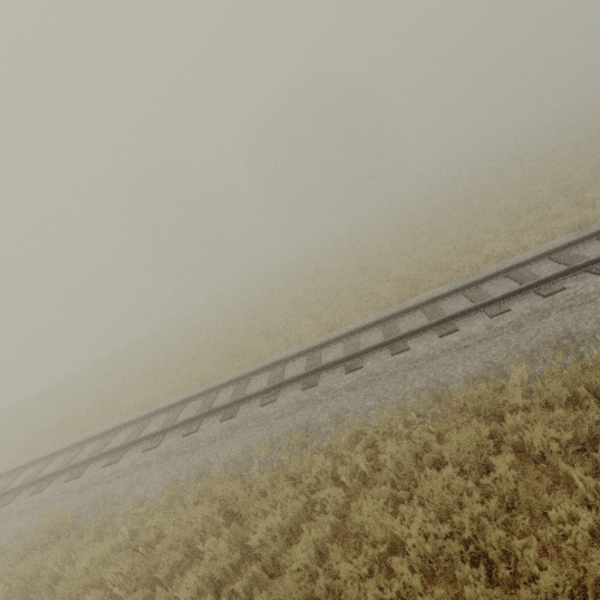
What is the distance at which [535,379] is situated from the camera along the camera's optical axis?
6.97 m

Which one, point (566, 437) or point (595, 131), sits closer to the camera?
point (566, 437)

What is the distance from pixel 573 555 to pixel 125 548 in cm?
735

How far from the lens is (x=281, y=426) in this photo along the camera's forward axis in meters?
8.60

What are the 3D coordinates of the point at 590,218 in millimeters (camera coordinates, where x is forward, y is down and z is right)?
(11634, -2237, 7982)

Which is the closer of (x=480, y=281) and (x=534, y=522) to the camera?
(x=534, y=522)

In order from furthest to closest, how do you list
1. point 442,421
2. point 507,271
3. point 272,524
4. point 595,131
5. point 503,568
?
point 595,131, point 507,271, point 442,421, point 272,524, point 503,568

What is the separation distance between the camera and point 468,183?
30.4m

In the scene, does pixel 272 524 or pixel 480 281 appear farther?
pixel 480 281

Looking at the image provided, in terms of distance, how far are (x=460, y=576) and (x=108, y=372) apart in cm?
2245

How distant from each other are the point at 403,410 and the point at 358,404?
944 millimetres

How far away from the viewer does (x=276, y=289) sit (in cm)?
2564

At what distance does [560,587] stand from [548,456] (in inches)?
78.5

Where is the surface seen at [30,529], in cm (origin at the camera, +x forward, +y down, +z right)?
(943, 536, -630)

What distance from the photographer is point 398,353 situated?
8.99 m

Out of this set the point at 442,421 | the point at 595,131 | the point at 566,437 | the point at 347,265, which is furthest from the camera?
the point at 595,131

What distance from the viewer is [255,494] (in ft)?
24.1

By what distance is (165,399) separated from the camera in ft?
47.6

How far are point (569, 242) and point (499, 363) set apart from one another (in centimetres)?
459
